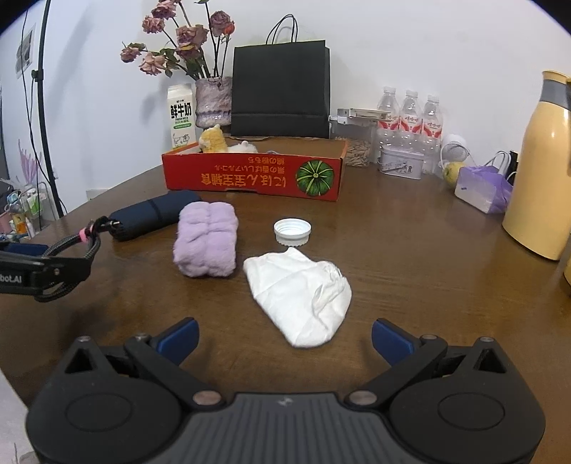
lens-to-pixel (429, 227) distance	34 cm.
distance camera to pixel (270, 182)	41 cm.
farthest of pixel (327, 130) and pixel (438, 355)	Pixel (327, 130).
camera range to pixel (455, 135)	55 cm.
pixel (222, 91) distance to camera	59 cm.
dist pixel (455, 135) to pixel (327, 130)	35 cm.
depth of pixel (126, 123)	83 cm.
